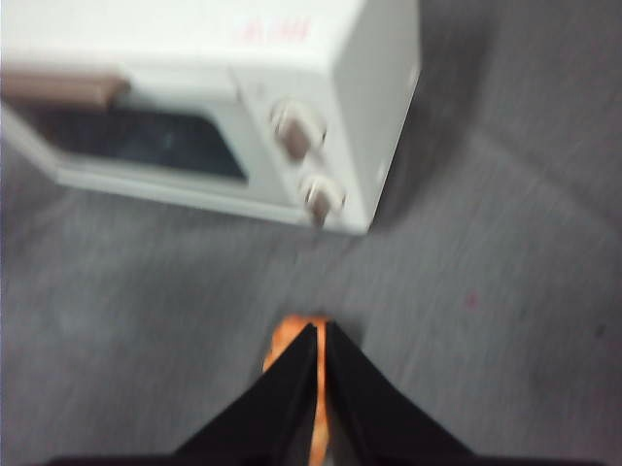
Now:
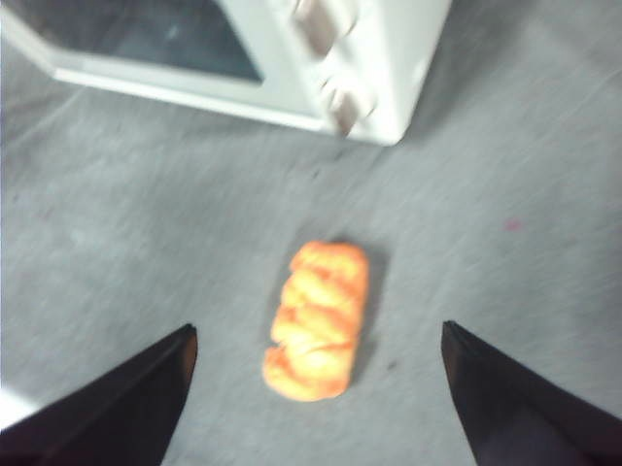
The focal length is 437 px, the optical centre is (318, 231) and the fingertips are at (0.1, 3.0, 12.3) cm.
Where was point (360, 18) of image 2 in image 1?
[328, 134]
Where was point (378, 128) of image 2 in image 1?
[348, 219]
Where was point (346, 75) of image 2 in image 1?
[319, 175]
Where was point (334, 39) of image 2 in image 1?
[308, 148]
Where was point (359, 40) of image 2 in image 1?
[328, 150]
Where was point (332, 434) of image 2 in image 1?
out of view
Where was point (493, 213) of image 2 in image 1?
[453, 291]
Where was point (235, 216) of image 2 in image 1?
[219, 299]
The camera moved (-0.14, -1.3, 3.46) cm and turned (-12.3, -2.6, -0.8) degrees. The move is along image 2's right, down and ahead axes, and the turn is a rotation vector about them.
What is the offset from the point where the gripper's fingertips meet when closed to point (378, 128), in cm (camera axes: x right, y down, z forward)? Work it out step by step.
Match in image 1: (348, 219)
Lens distortion: small
Without the rotation = (348, 219) rotated by (12.3, 2.6, 0.8) degrees = (370, 123)
Shift in x = 370 - 378 = -8 px, too small to triangulate
Depth: about 31.2 cm
Right of the camera = (x - centre x) * depth / focal length = (378 - 318) * 31.2 / 437 = 4.3 cm
Down from the camera = (y - centre y) * depth / focal length = (128 - 231) * 31.2 / 437 = -7.4 cm
Offset = (right, down, depth) - fingertips = (4.3, -7.4, 31.2) - (0.1, 3.0, 12.3) = (4.2, -10.4, 18.9) cm
Between the fingers? no
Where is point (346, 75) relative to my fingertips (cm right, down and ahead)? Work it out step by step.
Match in image 1: (319, 175)
Lens distortion: small
Without the rotation = (319, 175) rotated by (12.3, 2.6, 0.8) degrees = (341, 75)
Shift in x = 341 - 346 = -5 px, too small to triangulate
Depth: about 26.8 cm
Right of the camera = (x - centre x) * depth / focal length = (346 - 318) * 26.8 / 437 = 1.7 cm
Down from the camera = (y - centre y) * depth / focal length = (75 - 231) * 26.8 / 437 = -9.6 cm
Offset = (right, down, depth) - fingertips = (1.7, -9.6, 26.8) - (0.1, 3.0, 12.3) = (1.6, -12.6, 14.5) cm
Between the fingers? no
